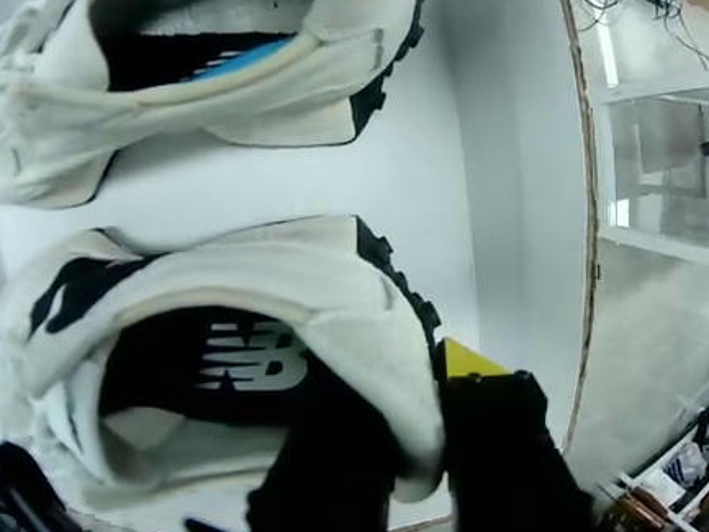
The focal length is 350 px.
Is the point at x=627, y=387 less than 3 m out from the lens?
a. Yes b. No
a.
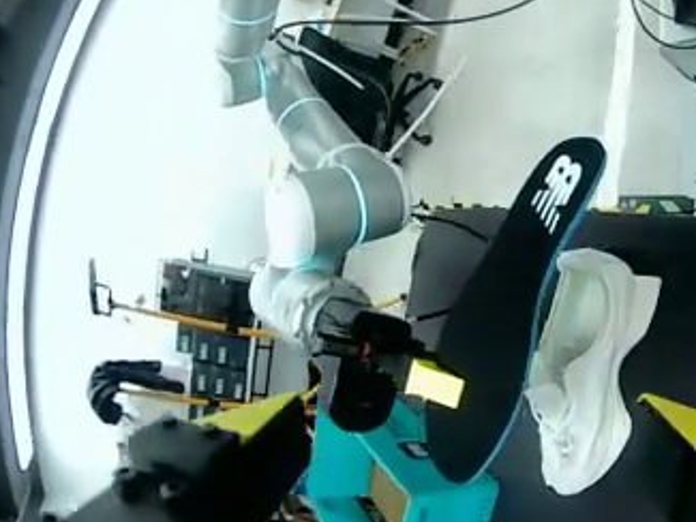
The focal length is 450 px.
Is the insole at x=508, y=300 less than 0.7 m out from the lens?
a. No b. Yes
b.
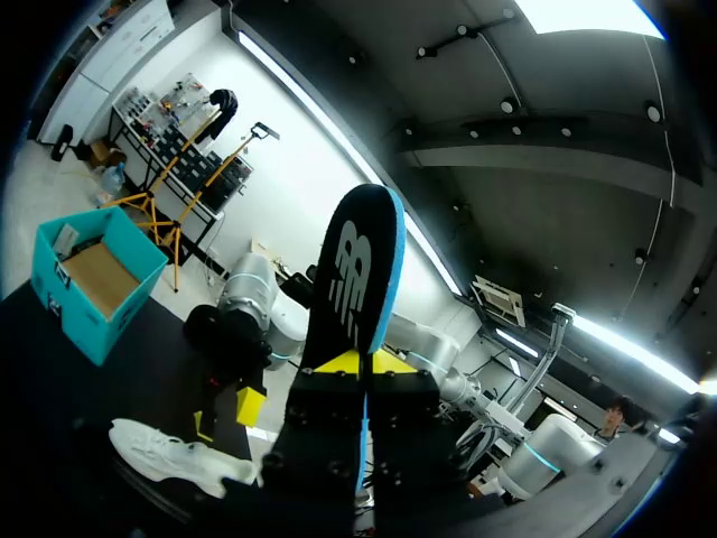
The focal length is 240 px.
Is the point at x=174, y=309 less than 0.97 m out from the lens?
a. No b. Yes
a.
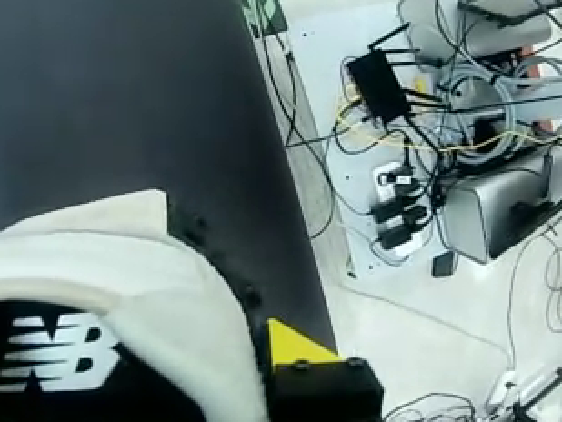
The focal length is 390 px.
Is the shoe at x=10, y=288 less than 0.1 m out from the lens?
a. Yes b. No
a.
